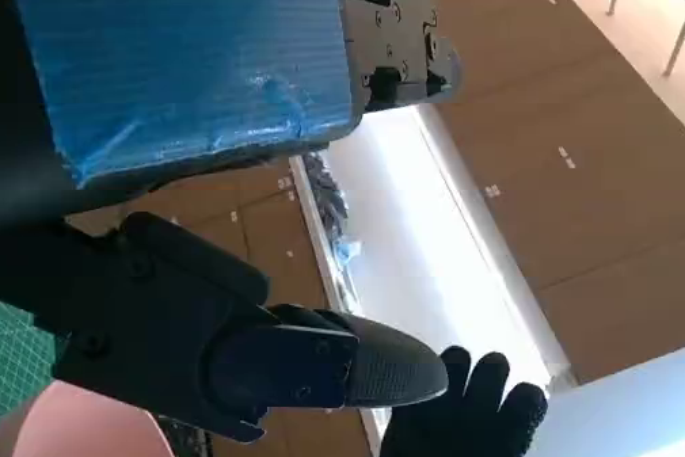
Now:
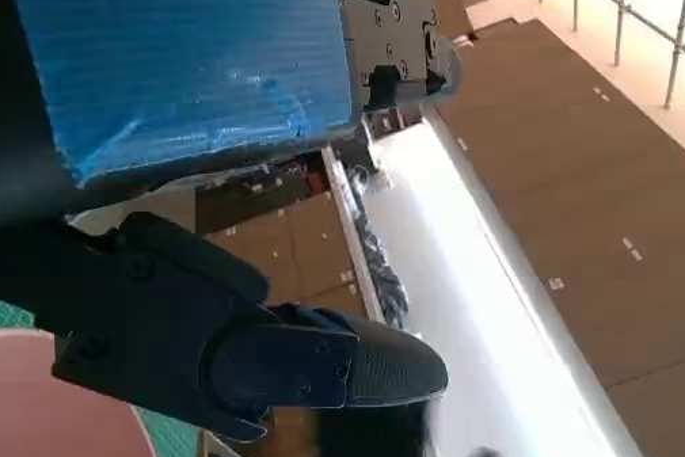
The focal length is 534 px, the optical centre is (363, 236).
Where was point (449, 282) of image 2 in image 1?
[389, 190]
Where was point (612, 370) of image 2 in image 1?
[541, 275]
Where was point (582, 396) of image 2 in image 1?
[512, 299]
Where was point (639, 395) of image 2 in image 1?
[564, 297]
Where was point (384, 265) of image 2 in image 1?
[323, 171]
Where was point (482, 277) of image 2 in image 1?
[421, 185]
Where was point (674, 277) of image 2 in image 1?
[605, 186]
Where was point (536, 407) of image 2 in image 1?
[469, 310]
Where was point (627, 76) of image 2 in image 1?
out of view
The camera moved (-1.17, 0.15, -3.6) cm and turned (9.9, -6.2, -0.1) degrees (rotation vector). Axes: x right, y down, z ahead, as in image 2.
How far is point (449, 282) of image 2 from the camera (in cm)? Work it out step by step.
Match in image 1: (389, 190)
Lens distortion: small
Without the rotation = (389, 190) rotated by (-9.9, 6.2, 0.1) degrees = (448, 283)
Shift in x = 448 − 449 = -1 px, too small to triangulate
Depth by eye ≈ 245.7 cm
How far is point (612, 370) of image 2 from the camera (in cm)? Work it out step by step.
Match in image 1: (541, 275)
Lens distortion: small
Without the rotation = (541, 275) rotated by (-9.9, 6.2, 0.1) degrees = (614, 374)
Shift in y = 374 − 370 = 4 px, too small to triangulate
Depth by eye ≈ 195.1 cm
